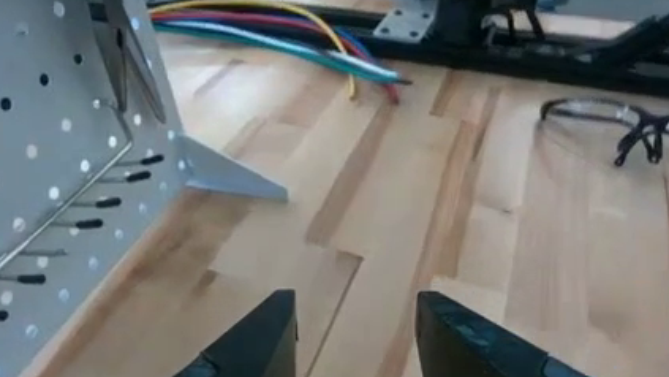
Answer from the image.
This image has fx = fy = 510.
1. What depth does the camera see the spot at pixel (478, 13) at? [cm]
It's 51 cm away.
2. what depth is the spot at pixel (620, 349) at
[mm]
268 mm, roughly.
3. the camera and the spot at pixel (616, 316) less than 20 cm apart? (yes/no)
no
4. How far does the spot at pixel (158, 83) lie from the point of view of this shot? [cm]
That's 32 cm.
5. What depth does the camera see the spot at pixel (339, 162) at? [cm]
Roughly 40 cm.
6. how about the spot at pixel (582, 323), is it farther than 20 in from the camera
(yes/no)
no
